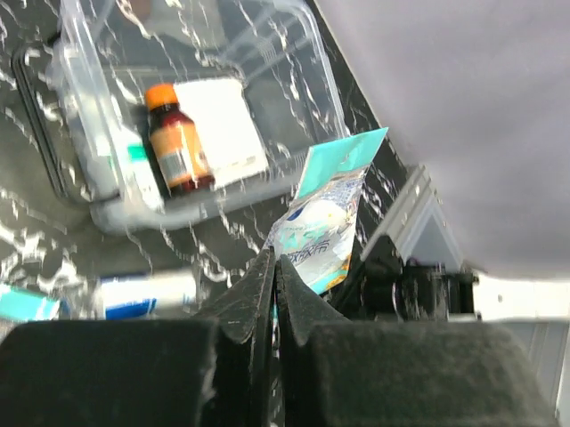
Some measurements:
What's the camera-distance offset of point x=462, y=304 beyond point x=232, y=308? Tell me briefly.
Depth difference is 31.6 centimeters.
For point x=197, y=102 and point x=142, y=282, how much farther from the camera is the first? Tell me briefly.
It's 7.3 centimeters deeper.
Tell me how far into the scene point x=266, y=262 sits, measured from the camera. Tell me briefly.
Maybe 12.7 centimeters.
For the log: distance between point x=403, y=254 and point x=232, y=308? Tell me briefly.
I get 55.2 centimeters.
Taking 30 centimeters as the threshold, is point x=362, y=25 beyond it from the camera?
yes
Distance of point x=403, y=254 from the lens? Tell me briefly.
Estimated at 59.0 centimeters.
